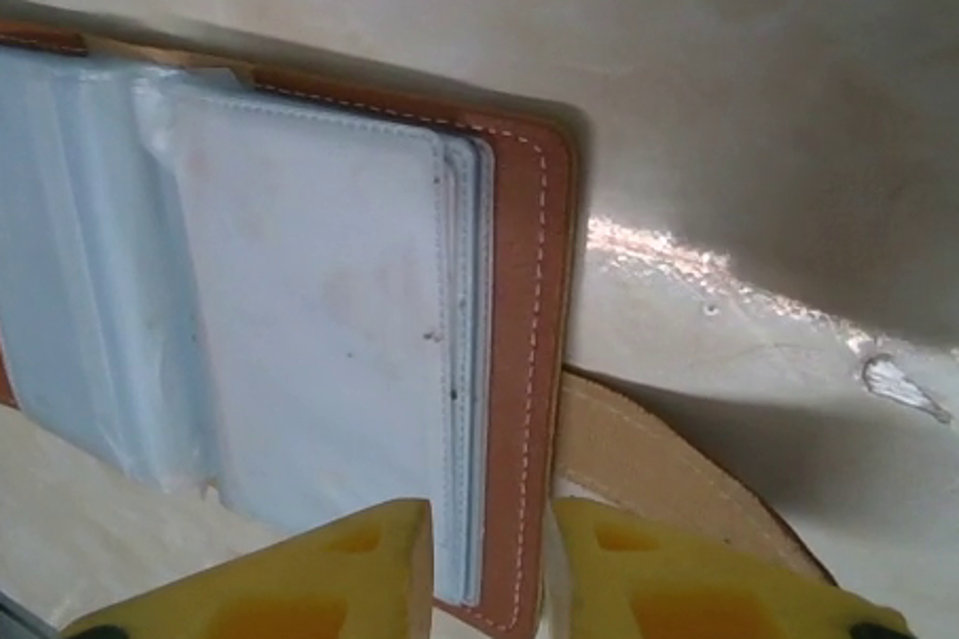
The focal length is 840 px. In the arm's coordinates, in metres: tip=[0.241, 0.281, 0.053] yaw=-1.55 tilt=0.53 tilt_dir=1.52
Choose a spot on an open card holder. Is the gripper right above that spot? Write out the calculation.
Open card holder: pixel (255, 301)
Where the gripper would land: (630, 355)
Error right in the image ~ -0.065 m
Error up in the image ~ -0.003 m
Image right, in the arm's axes = (cos(yaw), sin(yaw)) = (cos(-1.55), sin(-1.55)) = (0.021, -1.000)
Image up, in the arm's axes = (-sin(yaw), cos(yaw)) = (1.000, 0.021)
Move = error right * image right + error up * image up = -0.065 * (0.021, -1.000) + (-0.003) * (1.000, 0.021) = (-0.004, 0.065) m
Target = tip + move = (0.241, 0.281) + (-0.004, 0.065) = (0.237, 0.346) m
Length of the move = sqrt((-0.004)**2 + 0.065**2) = 0.065 m
Lined up (within 0.02 m)? 0.065 >= 0.02, so no
